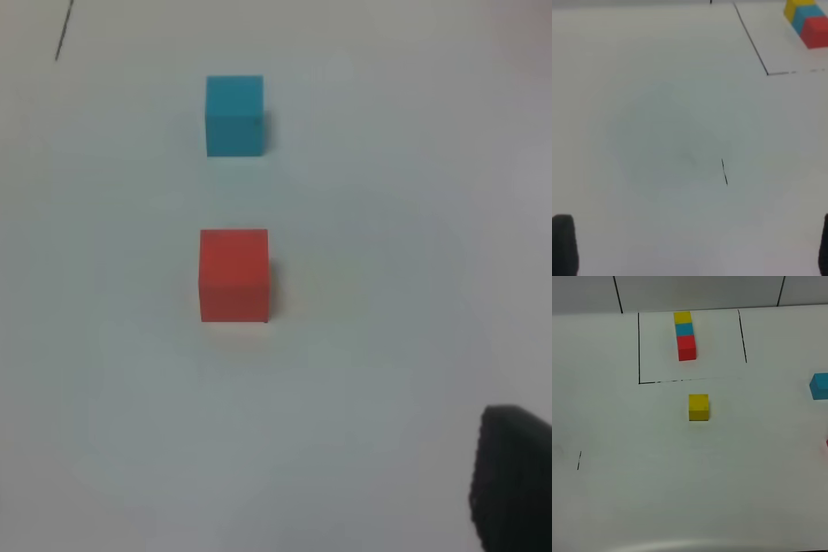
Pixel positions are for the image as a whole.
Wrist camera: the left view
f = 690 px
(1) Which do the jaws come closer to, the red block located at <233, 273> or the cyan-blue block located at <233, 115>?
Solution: the red block
